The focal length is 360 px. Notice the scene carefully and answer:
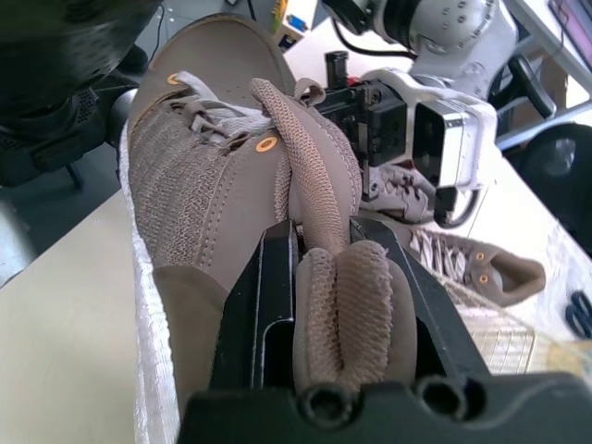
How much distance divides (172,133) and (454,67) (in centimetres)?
25.1

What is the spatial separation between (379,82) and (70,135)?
0.359 metres

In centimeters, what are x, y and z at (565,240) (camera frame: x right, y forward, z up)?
(51.1, 68.8, -3.5)

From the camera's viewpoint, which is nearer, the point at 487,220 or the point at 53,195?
the point at 487,220

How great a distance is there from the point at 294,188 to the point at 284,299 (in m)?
0.042

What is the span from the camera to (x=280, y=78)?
18.3 centimetres

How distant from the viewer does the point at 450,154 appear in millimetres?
208

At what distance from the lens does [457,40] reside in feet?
0.936

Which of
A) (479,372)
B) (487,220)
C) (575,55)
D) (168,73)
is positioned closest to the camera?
(479,372)

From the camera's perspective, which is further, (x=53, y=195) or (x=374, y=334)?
(x=53, y=195)

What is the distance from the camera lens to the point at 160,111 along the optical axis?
0.158 metres

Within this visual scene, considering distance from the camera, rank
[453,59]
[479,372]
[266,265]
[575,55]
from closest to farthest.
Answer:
[479,372] → [266,265] → [453,59] → [575,55]

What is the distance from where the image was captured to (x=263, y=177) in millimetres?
106

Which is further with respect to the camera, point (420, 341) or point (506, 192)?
point (506, 192)

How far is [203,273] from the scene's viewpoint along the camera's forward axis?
0.322 feet

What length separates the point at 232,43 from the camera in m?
0.191

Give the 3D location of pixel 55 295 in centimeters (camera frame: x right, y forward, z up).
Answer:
(-20.0, 29.3, -6.0)

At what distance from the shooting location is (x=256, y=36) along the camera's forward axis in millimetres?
195

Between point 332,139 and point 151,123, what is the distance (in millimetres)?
91

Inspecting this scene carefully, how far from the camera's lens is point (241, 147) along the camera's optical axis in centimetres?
12.0

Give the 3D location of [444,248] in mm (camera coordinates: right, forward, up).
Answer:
(175, 437, -32)

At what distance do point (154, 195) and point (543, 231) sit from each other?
2.411ft

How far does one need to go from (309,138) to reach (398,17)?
262mm
